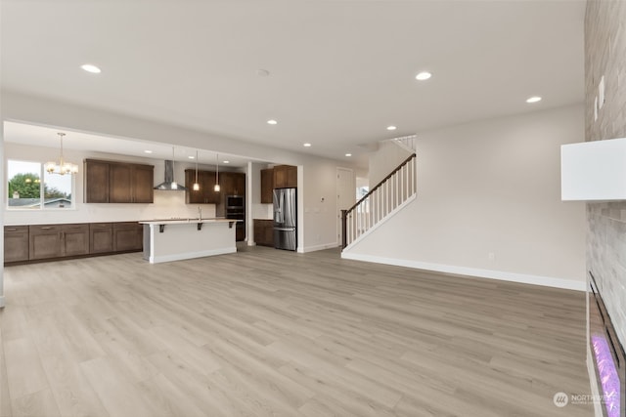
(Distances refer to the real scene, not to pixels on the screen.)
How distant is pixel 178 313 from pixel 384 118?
4.18 metres

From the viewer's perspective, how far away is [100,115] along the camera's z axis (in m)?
4.13

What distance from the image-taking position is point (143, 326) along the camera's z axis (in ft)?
9.22

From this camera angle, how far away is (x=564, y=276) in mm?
4145

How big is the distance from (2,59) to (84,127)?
1.39 meters

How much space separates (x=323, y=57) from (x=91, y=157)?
7506mm

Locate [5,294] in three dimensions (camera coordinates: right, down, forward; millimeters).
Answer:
(-4455, 1246, 3938)

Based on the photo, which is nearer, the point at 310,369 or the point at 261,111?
the point at 310,369

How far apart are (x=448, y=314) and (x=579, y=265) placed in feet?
8.66

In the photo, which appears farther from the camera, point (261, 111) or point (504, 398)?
point (261, 111)

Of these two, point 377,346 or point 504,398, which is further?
point 377,346

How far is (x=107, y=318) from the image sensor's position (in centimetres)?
300

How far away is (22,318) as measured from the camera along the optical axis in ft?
9.89

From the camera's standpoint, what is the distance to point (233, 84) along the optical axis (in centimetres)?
330

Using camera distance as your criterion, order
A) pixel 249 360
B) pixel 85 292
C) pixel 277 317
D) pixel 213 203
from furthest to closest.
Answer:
pixel 213 203 → pixel 85 292 → pixel 277 317 → pixel 249 360

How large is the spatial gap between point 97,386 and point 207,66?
2926 millimetres

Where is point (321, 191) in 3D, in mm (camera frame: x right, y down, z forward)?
(252, -503, 8227)

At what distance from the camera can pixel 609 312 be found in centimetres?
124

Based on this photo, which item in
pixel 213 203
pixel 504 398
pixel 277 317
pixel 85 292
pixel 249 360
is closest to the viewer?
pixel 504 398

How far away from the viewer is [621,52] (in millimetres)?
1067

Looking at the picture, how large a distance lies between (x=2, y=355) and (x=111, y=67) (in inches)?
111

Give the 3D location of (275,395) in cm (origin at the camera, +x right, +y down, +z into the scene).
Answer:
(-25, 123, 178)

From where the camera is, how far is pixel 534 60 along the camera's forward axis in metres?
2.74
